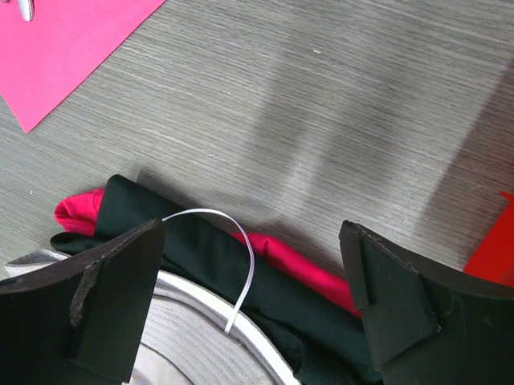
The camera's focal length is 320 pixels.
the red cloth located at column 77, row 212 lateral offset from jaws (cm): 15.6 to the left
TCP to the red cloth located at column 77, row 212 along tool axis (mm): 79
